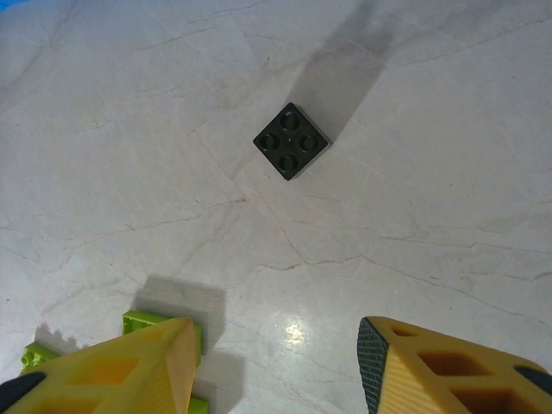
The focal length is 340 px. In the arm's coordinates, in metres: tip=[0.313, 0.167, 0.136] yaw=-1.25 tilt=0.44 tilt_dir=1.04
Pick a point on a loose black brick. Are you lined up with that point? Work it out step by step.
Loose black brick: at (291, 141)
Going straight down, the gripper lands at: (335, 239)
Gap right in the picture ≈ -0.022 m
Gap up in the picture ≈ 0.060 m
Picture right, in the arm's axes = (cos(yaw), sin(yaw)) = (cos(-1.25), sin(-1.25)) = (0.315, -0.949)
Picture up, in the arm's axes = (-sin(yaw), cos(yaw)) = (0.949, 0.315)
Move = gap right × picture right + gap up × picture up = -0.022 × (0.315, -0.949) + 0.060 × (0.949, 0.315) = (0.050, 0.040) m
Goal = tip + move = (0.313, 0.167) + (0.050, 0.040) = (0.363, 0.207) m
Distance to move = √(0.050² + 0.040²) = 0.064 m
Lined up (within 0.02 m)? 0.064 ≥ 0.02, so no
